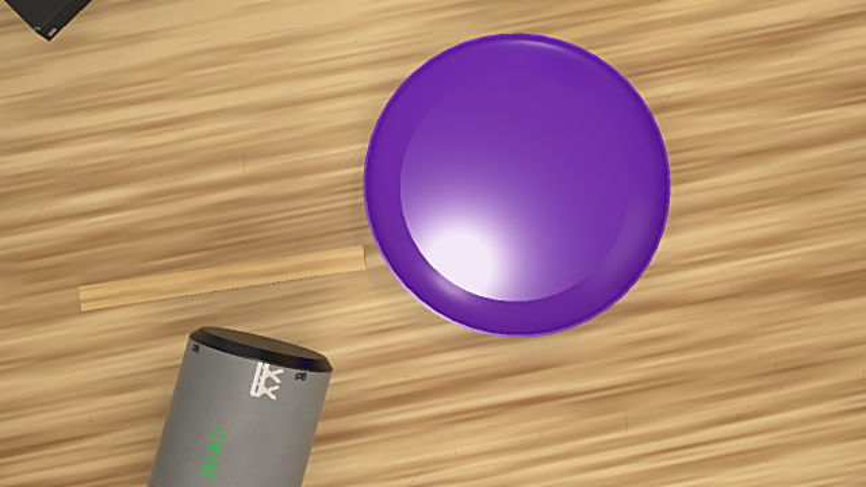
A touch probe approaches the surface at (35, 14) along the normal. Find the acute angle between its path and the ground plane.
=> 90°
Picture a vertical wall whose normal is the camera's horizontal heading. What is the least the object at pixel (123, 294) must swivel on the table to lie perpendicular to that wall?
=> 82°
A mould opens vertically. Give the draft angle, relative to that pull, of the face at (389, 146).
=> 63°
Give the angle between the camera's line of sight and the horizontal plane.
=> 86°
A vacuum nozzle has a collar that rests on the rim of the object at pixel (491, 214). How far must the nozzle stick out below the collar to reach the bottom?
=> 1.0 cm
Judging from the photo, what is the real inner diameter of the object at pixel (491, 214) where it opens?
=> 14.7 cm
